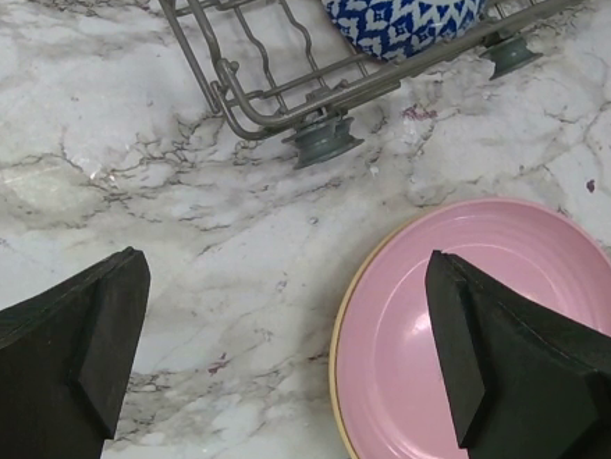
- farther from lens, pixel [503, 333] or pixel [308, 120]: pixel [308, 120]
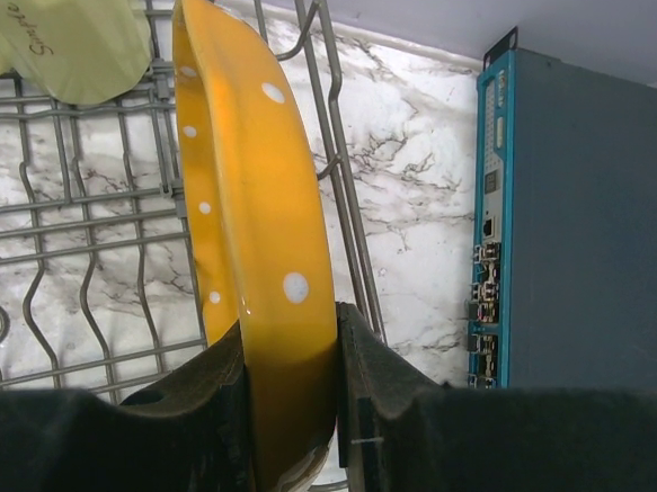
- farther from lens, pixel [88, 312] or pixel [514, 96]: pixel [514, 96]
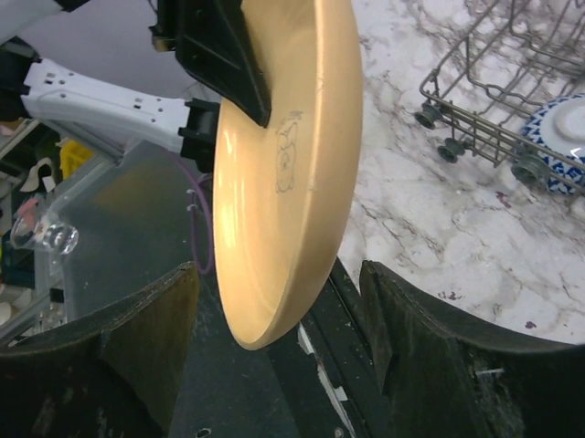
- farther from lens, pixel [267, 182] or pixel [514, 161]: pixel [514, 161]
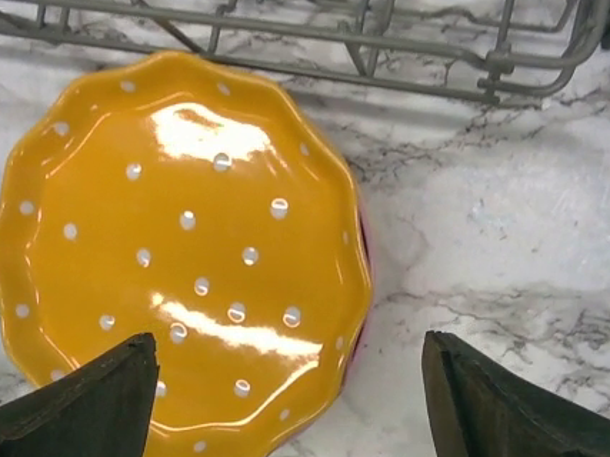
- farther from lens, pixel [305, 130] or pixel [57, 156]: pixel [57, 156]
